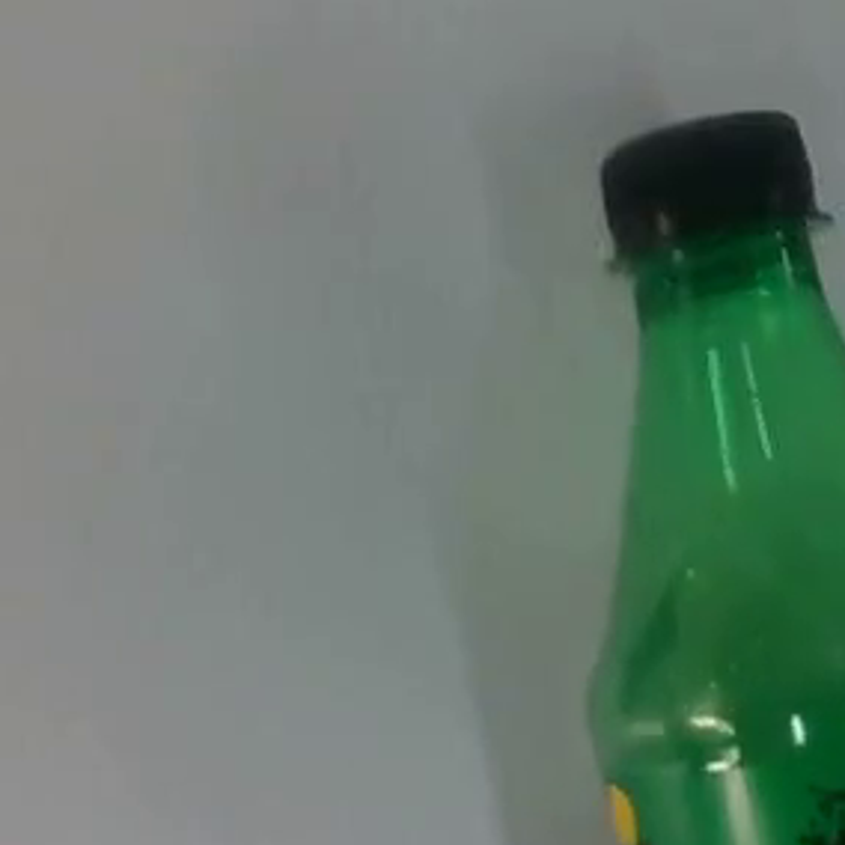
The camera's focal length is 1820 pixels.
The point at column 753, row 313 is 4 centimeters above the work surface.
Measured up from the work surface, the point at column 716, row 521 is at 4 centimeters.
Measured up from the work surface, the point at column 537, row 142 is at 0 centimeters.
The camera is 27 centimeters above the work surface.
